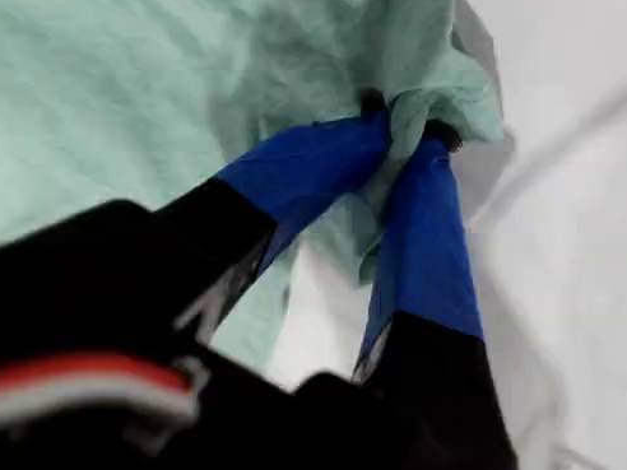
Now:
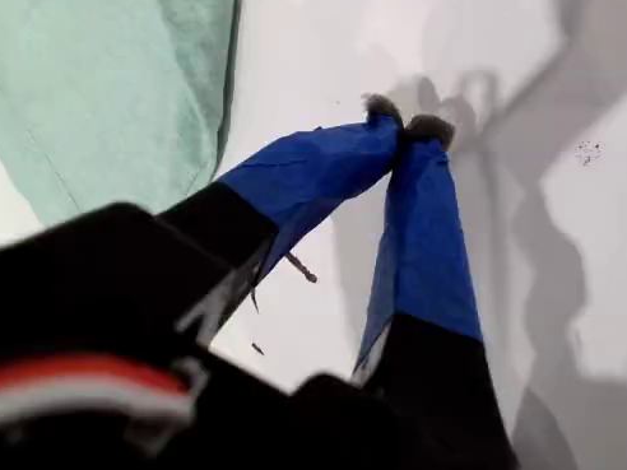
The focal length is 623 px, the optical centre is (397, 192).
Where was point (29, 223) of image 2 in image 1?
hidden
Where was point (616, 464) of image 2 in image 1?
out of view
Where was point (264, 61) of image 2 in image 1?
[286, 316]
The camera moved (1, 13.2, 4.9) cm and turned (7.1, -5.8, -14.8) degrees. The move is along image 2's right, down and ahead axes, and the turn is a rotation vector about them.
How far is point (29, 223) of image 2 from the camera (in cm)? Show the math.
Same point in image 1: hidden, so can't triangulate
Depth ≈ 33.8 cm
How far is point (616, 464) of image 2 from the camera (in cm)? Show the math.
Same point in image 1: out of view, so can't triangulate
Depth ≈ 18.8 cm
